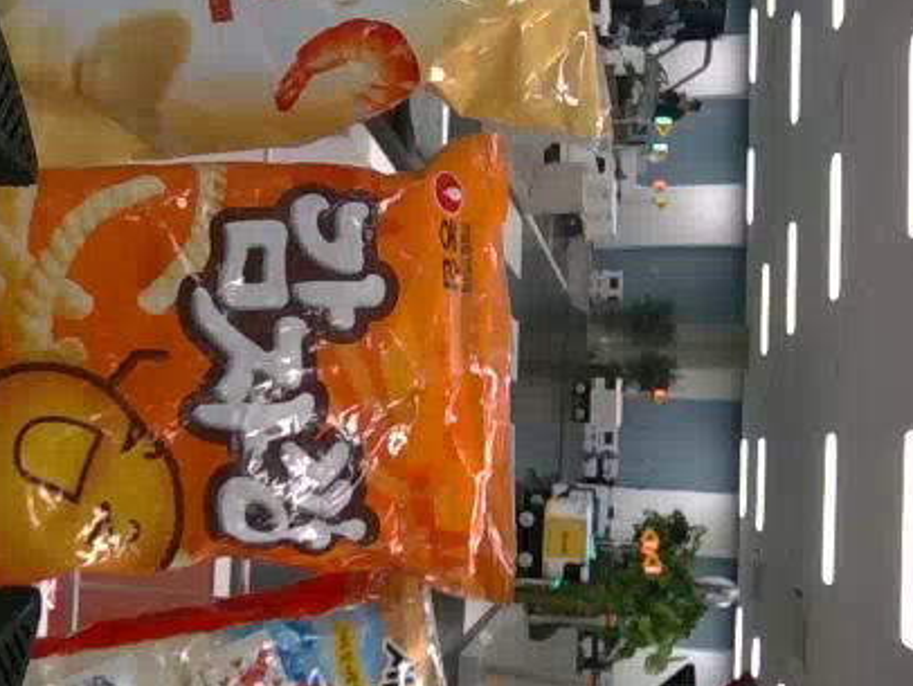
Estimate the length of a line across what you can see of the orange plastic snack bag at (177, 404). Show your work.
Actual span ≈ 13.1 cm
Edges: (177, 562), (179, 164)
Span in pixels = √((179 − 177)² + (562 − 164)²) = 398 px
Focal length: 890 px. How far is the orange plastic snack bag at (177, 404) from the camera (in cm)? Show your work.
Depth = focal length × actual span / span in pixels = 890 × 13.1 / 398 = 29.3 cm
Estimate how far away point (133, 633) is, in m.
0.301
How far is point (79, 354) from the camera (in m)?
0.279
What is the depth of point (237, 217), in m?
0.290
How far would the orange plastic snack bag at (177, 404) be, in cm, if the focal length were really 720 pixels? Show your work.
Depth = focal length × actual span / span in pixels = 720 × 13.1 / 398 = 23.7 cm
